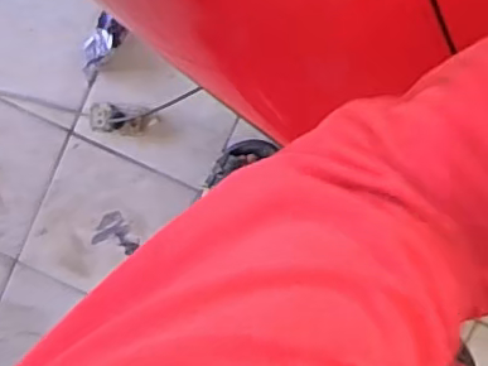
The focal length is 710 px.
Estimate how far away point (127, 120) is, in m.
1.401
